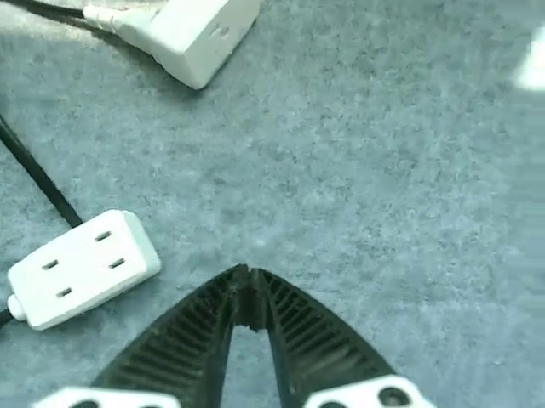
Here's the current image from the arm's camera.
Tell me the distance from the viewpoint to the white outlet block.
5.8 inches
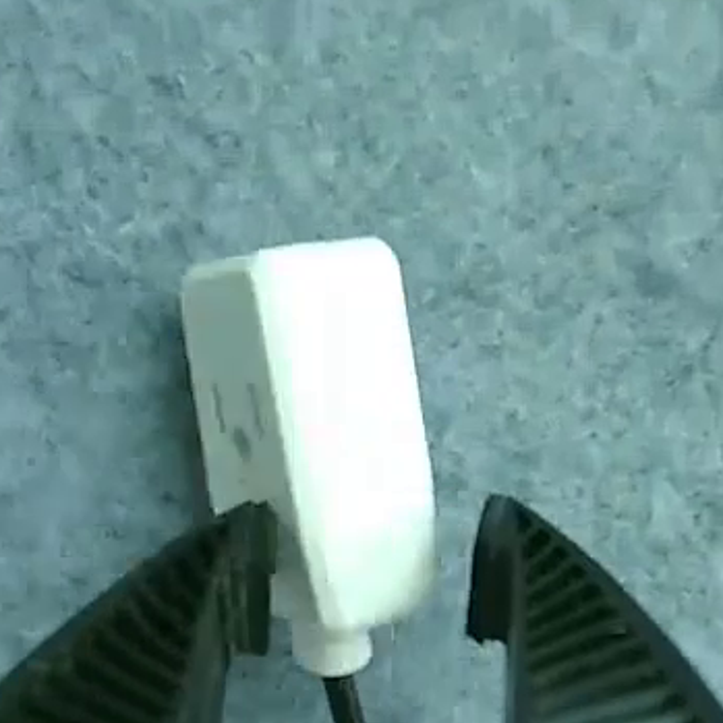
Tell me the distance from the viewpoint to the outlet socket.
4.4 inches
